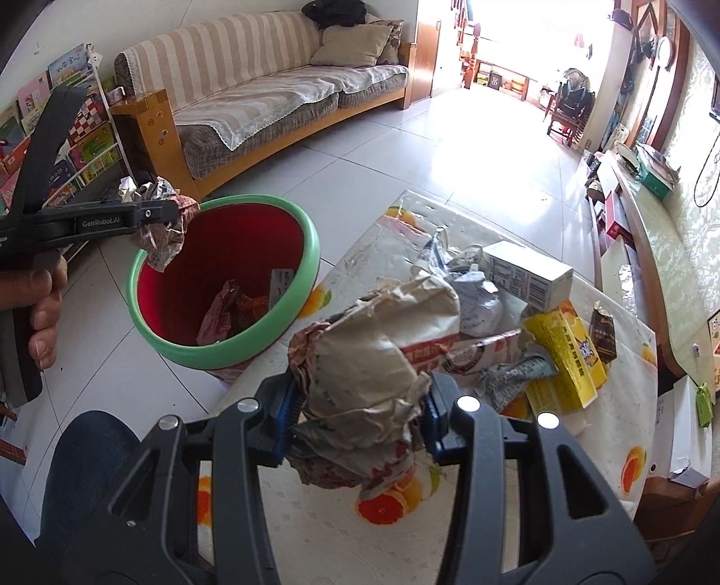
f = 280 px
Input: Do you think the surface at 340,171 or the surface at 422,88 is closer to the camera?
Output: the surface at 340,171
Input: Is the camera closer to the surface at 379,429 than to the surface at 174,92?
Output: yes
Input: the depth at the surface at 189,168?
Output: 31.0 in
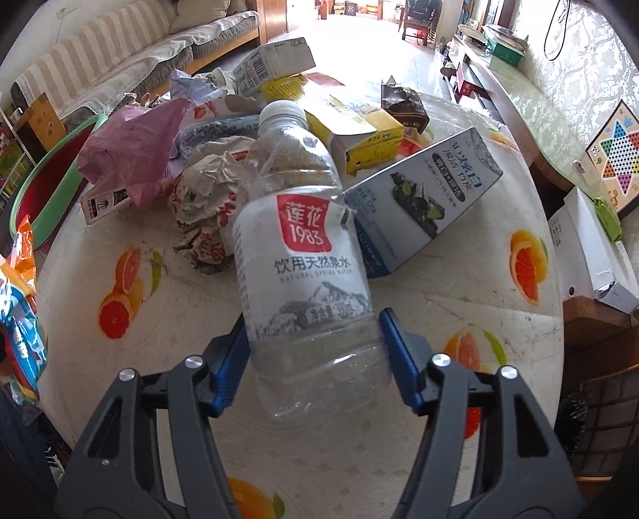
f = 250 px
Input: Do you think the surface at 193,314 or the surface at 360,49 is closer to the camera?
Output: the surface at 193,314
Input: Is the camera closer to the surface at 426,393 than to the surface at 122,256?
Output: yes
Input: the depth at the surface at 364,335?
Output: 3.4 in
